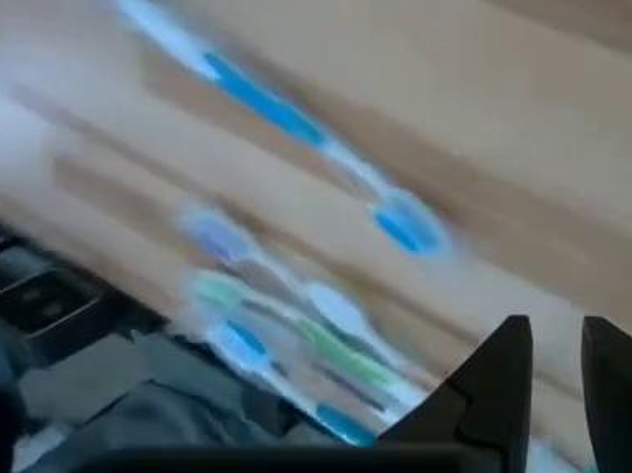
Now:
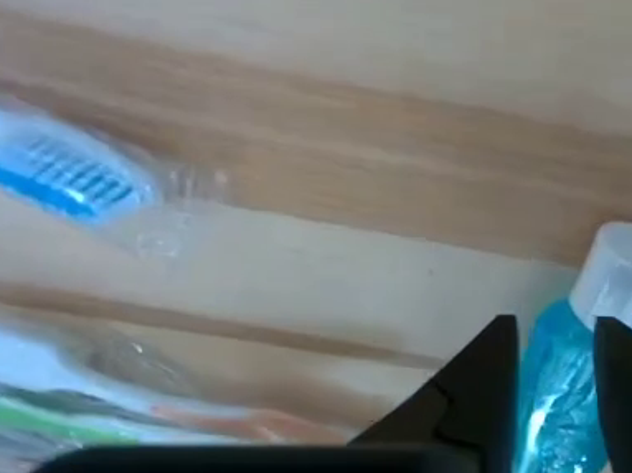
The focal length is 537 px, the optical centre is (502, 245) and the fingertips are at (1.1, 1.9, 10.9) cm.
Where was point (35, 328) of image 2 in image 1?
[350, 293]
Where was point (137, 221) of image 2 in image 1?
[437, 257]
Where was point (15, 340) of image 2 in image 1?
[341, 298]
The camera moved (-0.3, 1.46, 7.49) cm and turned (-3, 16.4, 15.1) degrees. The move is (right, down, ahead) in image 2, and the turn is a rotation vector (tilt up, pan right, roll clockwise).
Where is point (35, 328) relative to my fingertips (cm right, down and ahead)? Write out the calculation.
Match in image 1: (350, 293)
Lens distortion: small
With the camera's turn undone = (350, 293) rotated by (3, -16.4, -15.1) degrees = (185, 334)
Shift in x = 185 - 35 = 150 px
Pixels from centre = 185 - 502 = -317 px
Depth = (focal length * move right - pixels from centre * move ahead) / shift = (537 * (-0.3) - (-317) * 7.49) / 150 = (-161.1 - (-2374.33)) / 150 = 2213.23 / 150 = 14.8 cm
Right of the camera ≈ -13.1 cm
Down from the camera ≈ 2.3 cm
Offset = (right, down, depth) - fingertips = (-13.1, 2.3, 14.8) - (1.1, 1.9, 10.9) = (-14.2, 0.4, 3.9) cm
Would the fingertips close on that exact spot? no
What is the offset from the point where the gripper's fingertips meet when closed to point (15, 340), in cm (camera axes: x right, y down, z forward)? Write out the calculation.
Match in image 1: (341, 298)
Lens distortion: small
With the camera's turn undone = (341, 298) rotated by (3, -16.4, -15.1) degrees = (175, 342)
Shift in x = 175 - 15 = 160 px
Pixels from centre = 175 - 502 = -327 px
Depth = (focal length * move right - pixels from centre * move ahead) / shift = (537 * (-0.3) - (-327) * 7.49) / 160 = (-161.1 - (-2449.23)) / 160 = 2288.13 / 160 = 14.3 cm
Right of the camera = (x - centre x) * depth / focal length = (15 - 502) * 14.3 / 537 = -13.0 cm
Down from the camera = (y - centre y) * depth / focal length = (340 - 245) * 14.3 / 537 = 2.5 cm
Offset = (right, down, depth) - fingertips = (-13.0, 2.5, 14.3) - (1.1, 1.9, 10.9) = (-14.1, 0.6, 3.4) cm
Would the fingertips close on that exact spot? no
